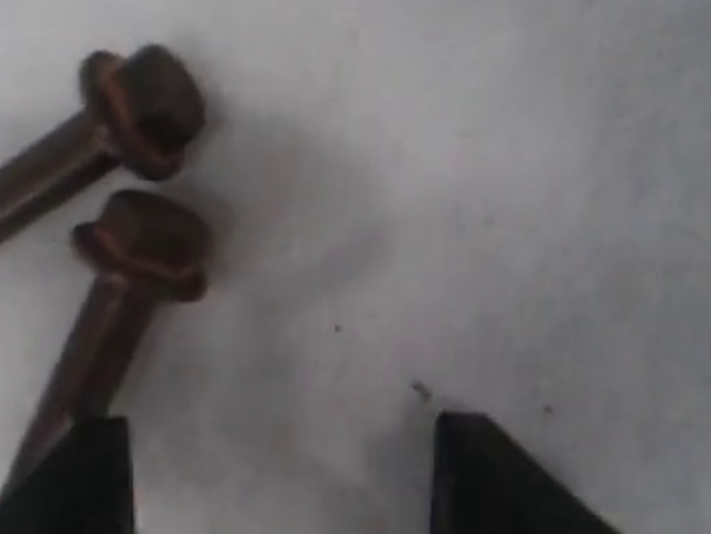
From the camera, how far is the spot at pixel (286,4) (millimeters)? 138 millimeters
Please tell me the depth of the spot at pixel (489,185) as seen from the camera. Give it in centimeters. 13.1 centimeters
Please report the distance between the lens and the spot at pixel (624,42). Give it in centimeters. 12.7 centimeters
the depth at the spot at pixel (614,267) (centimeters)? 12.7 centimeters
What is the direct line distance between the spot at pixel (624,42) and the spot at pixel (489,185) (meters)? 0.025 meters
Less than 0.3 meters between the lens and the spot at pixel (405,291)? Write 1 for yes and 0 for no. 1
